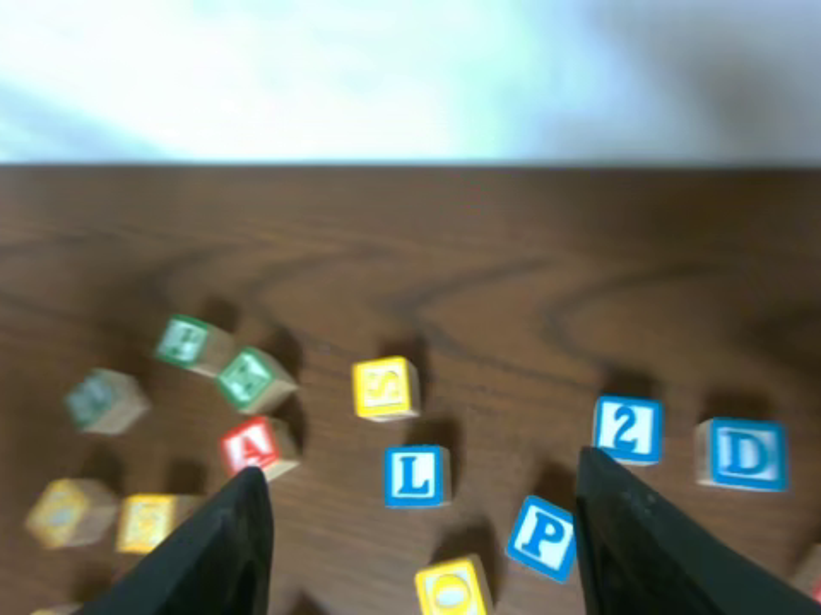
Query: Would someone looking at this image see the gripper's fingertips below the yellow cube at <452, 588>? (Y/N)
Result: N.
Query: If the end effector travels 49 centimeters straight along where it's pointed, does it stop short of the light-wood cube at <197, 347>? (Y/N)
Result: N.
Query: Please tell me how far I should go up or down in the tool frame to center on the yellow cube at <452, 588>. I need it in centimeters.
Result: 16.5 down
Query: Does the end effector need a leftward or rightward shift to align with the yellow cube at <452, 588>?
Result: right
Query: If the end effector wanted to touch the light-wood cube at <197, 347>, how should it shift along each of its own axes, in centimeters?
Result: 13.3 to the left; 9.8 down; 23.3 forward
